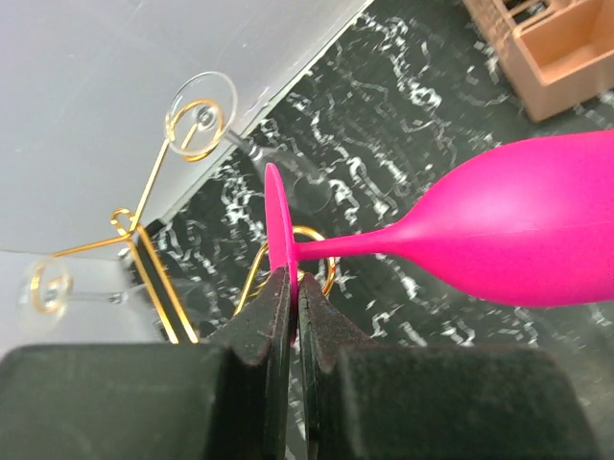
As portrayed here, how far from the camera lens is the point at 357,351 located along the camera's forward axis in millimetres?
34

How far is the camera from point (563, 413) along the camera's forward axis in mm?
30

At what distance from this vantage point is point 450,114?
48.1cm

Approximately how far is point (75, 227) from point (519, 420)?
0.704 metres

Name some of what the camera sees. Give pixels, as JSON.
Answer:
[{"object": "pink wine glass", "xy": [518, 231]}]

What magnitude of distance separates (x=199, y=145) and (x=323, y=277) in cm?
27.3

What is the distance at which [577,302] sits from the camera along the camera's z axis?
155 millimetres

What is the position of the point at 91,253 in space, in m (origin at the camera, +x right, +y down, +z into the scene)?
(-0.382, 0.039, 0.684)

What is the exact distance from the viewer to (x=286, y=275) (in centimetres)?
13.3

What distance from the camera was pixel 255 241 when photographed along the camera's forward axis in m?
0.586

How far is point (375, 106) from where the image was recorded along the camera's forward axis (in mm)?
531

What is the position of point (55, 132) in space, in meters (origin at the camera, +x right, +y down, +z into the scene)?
(-0.319, -0.130, 0.484)

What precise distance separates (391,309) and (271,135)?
1.071 ft

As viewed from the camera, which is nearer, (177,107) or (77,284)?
(177,107)

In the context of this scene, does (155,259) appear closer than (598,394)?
Yes

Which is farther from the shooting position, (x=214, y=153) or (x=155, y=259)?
(x=214, y=153)

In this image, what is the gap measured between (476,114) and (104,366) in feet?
1.704

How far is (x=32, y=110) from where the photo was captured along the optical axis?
17.74 inches
